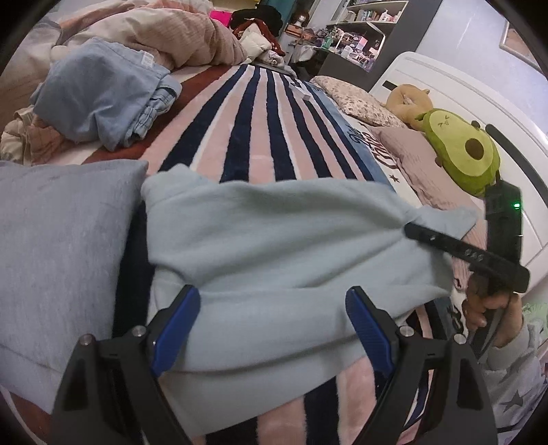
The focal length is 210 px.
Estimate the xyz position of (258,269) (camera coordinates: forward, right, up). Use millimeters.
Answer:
(142, -9, -27)

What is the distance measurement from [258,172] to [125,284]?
0.200m

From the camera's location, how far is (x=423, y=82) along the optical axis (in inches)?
28.72

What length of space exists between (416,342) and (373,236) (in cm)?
14.9

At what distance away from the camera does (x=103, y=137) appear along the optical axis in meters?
0.180

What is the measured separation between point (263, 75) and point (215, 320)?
1005 mm

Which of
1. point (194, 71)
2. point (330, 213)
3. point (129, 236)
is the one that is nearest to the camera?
point (129, 236)

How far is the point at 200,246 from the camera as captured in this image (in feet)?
0.421

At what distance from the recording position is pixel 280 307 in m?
0.125

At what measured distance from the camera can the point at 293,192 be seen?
165 millimetres

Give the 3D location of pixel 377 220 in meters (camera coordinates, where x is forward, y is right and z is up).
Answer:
(0.197, 0.109, 0.010)

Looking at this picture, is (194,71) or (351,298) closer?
(351,298)

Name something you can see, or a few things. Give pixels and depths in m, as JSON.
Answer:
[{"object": "pale blue pants", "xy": [274, 246], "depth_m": 0.151}, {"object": "striped blanket", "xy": [260, 130], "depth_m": 0.353}]

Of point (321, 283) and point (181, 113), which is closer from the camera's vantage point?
point (321, 283)

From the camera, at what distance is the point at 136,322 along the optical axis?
0.107 meters

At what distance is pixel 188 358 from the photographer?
95 mm

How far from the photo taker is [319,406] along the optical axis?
0.110 metres

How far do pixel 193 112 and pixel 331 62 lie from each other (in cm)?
125.3
